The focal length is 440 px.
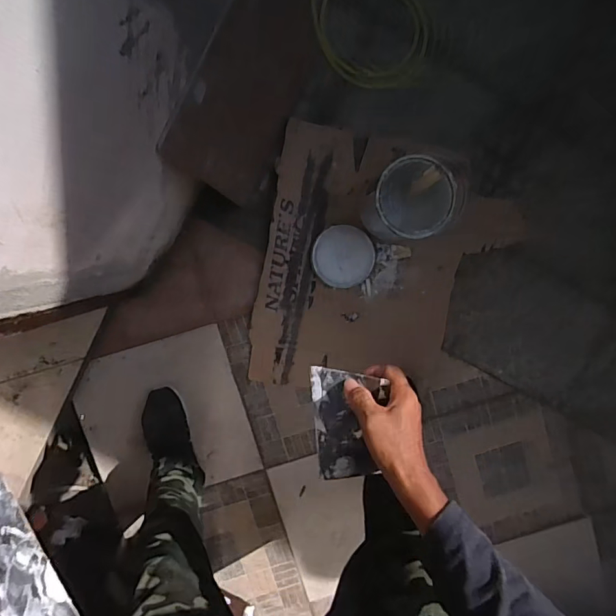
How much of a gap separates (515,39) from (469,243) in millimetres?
624

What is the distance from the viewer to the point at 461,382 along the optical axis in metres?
1.228

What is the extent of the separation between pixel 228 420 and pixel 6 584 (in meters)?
0.855

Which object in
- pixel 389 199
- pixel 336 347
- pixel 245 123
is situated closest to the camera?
pixel 245 123

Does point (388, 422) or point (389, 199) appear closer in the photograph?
point (388, 422)

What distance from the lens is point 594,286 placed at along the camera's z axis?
1.180m

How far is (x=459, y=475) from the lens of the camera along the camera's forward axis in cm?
126.5

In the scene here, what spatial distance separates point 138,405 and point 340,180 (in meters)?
0.792

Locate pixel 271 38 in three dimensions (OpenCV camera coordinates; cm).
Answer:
(-7.2, -53.0, 87.4)

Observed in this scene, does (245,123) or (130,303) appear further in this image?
(130,303)

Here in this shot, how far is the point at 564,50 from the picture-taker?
1177 mm

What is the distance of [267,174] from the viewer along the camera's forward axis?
108.3cm

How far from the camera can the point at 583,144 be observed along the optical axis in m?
1.168

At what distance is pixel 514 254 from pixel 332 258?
19.03 inches

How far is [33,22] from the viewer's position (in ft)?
1.088

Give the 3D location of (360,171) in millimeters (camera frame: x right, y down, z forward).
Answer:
(133, -345, 1120)

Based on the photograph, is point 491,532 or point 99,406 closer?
point 99,406

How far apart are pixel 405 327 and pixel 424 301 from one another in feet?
0.279

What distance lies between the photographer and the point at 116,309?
1096 millimetres

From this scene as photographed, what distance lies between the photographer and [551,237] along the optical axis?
1242 mm

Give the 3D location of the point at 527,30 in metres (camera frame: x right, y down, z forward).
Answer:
(0.607, -0.766, 1.228)

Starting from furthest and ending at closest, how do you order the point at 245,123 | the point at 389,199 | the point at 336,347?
the point at 336,347 > the point at 389,199 > the point at 245,123

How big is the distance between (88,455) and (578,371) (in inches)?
53.20
